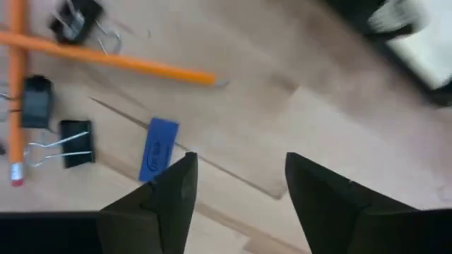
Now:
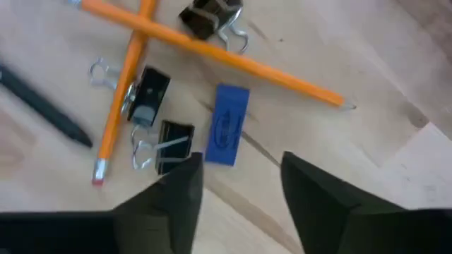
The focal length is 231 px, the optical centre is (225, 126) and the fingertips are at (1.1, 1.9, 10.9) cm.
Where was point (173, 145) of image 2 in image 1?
[71, 140]
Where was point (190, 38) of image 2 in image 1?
[66, 45]
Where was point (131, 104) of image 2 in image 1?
[22, 113]
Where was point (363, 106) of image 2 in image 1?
[236, 80]
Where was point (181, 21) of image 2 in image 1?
[54, 31]
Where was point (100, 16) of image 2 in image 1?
out of view
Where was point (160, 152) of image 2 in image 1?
[61, 148]
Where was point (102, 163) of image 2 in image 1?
[16, 166]
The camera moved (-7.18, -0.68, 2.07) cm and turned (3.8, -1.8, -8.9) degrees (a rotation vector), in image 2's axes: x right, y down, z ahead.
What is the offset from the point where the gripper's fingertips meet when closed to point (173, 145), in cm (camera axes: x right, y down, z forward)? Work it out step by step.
Same point in image 1: (71, 140)
Lens distortion: small
Corrected for the turn = (71, 140) rotated by (-3.8, 1.8, 8.9) degrees = (79, 132)
Disparity in x = 79 - 173 = -94 px
Pixels from centre = 79 - 225 = -146 px
Depth = (focal length * move right - pixels from centre * move ahead) / disparity = (231 * (-7.18) - (-146) * 2.07) / (-94) = (-1658.58 - (-302.22)) / (-94) = -1356.36 / (-94) = 14.4 cm
Right of the camera = (x - centre x) * depth / focal length = (173 - 225) * 14.4 / 231 = -3.2 cm
Down from the camera = (y - centre y) * depth / focal length = (145 - 126) * 14.4 / 231 = 1.2 cm
From the fingertips = (right, down, depth) - fingertips = (-3.2, 1.2, 14.4) - (1.1, 1.9, 10.9) = (-4.3, -0.7, 3.5) cm
Between the fingers? no
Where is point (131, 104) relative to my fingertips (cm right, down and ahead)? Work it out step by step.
Same point in image 1: (22, 113)
Lens distortion: small
Corrected for the turn = (22, 113) rotated by (-3.8, 1.8, 8.9) degrees = (39, 99)
Disparity in x = 39 - 131 = -92 px
Pixels from centre = 39 - 225 = -186 px
Depth = (focal length * move right - pixels from centre * move ahead) / disparity = (231 * (-7.18) - (-186) * 2.07) / (-92) = (-1658.58 - (-385.02)) / (-92) = -1273.56 / (-92) = 13.8 cm
Right of the camera = (x - centre x) * depth / focal length = (131 - 225) * 13.8 / 231 = -5.6 cm
Down from the camera = (y - centre y) * depth / focal length = (104 - 126) * 13.8 / 231 = -1.3 cm
From the fingertips = (right, down, depth) - fingertips = (-5.6, -1.3, 13.8) - (1.1, 1.9, 10.9) = (-6.7, -3.2, 2.9) cm
Between the fingers? no
